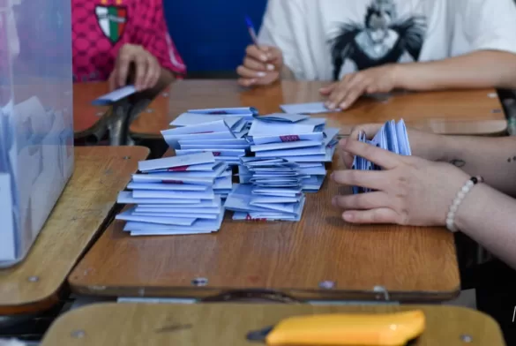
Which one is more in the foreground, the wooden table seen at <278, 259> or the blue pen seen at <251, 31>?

wooden table

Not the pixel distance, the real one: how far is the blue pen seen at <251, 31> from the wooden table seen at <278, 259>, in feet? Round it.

3

